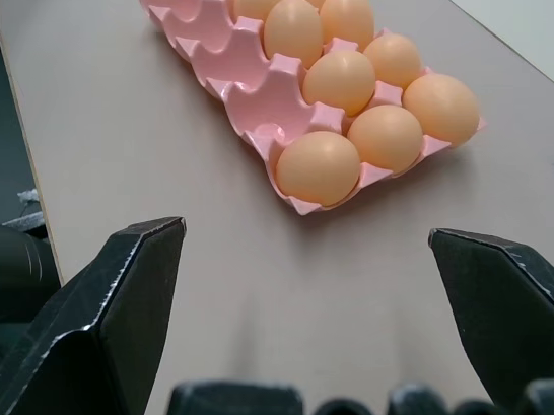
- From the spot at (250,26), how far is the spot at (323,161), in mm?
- 122 millimetres
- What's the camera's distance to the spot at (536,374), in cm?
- Estimated at 6.5 centimetres.
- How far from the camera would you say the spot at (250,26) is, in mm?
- I'd say 260 millimetres.
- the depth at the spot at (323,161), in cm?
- The spot at (323,161) sits about 19.3 centimetres away.
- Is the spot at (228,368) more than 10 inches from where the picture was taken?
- no
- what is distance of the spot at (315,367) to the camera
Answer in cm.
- That's 17.5 centimetres.
